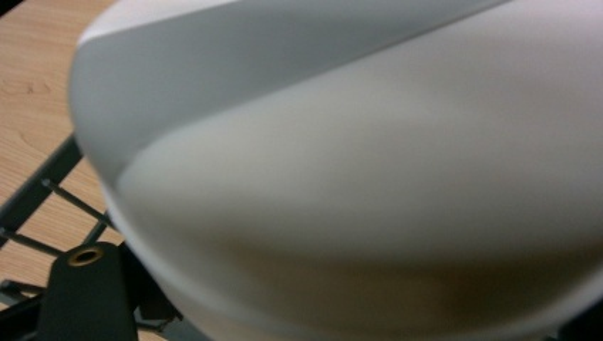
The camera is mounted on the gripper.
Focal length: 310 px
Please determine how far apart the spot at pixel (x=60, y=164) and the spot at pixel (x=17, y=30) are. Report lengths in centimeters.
37.0
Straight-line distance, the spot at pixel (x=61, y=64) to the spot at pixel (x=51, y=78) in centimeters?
2.1
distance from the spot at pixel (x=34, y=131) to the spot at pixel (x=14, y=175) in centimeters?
4.6
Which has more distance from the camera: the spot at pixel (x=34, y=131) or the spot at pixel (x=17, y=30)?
spot at pixel (x=17, y=30)
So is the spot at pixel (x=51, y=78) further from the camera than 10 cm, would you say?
yes
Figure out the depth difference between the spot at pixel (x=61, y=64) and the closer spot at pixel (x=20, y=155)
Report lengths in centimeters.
6.0
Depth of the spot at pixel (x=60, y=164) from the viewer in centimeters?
11.5
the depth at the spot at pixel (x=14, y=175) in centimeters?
24.4
